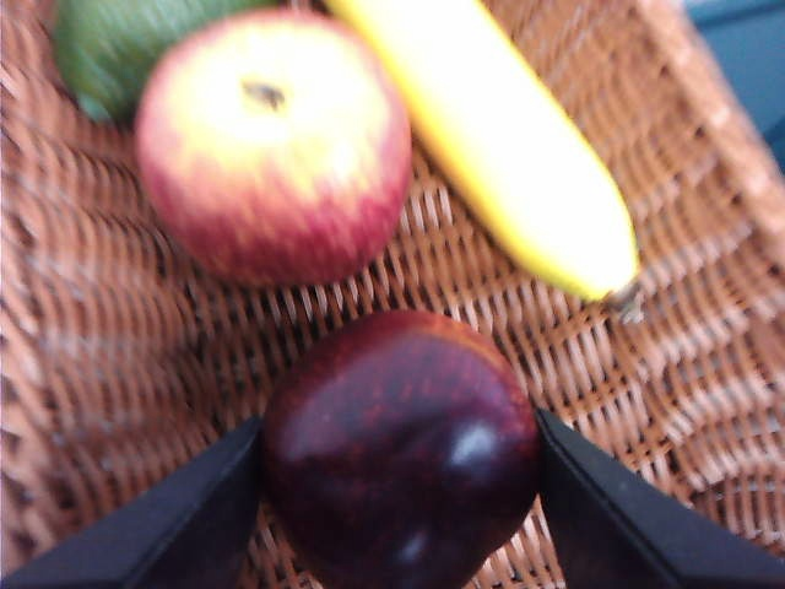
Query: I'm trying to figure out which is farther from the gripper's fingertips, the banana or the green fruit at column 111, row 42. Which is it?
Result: the green fruit
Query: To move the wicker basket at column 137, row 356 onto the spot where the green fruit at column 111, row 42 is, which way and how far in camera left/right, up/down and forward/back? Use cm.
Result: left by 1.0 centimetres, up by 8.7 centimetres, forward by 0.5 centimetres
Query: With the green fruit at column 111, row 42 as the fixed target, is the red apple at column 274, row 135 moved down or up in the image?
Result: up
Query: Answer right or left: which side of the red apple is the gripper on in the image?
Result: right
